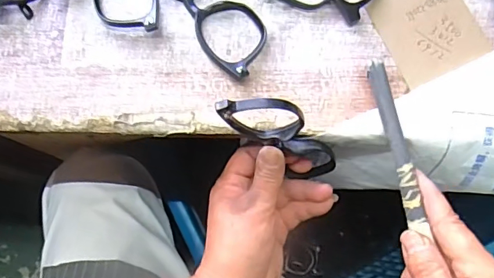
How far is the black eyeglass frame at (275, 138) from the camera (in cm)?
31.8
